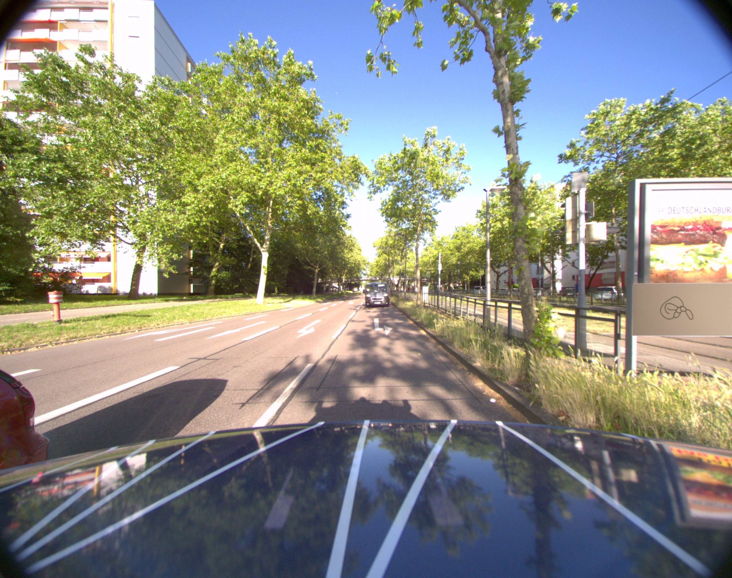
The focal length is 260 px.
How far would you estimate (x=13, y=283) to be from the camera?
1412 centimetres

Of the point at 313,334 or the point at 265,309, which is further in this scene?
the point at 265,309

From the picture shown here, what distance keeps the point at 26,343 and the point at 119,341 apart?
2.05 meters

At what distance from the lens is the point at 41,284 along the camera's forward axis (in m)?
16.5

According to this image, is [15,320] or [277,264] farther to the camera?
[277,264]

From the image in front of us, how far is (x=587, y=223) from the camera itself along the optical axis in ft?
17.9

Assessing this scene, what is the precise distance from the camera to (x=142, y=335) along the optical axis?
10.4 metres

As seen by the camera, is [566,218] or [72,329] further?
[72,329]

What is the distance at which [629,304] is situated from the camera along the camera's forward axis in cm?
332

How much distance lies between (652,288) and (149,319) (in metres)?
17.3

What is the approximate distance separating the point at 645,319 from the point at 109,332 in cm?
1510

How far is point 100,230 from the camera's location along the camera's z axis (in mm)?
17142

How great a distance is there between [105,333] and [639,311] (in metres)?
14.9

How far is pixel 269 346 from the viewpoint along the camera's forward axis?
7959 millimetres

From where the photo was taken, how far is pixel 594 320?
381 cm

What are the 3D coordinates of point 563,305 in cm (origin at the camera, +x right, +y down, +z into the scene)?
(1298, 89, 1700)

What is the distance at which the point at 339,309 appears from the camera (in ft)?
70.6

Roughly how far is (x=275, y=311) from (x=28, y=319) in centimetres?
1193

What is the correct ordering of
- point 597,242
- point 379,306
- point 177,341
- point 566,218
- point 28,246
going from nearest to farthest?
point 597,242 → point 566,218 → point 177,341 → point 28,246 → point 379,306

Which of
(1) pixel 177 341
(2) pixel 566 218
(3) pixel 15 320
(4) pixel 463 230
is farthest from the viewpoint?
(4) pixel 463 230

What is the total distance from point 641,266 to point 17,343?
1485 cm

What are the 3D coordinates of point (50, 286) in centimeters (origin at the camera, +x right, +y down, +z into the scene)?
(-2103, -33, 1706)

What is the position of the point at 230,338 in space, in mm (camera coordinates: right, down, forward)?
(-5135, 1746, 9618)
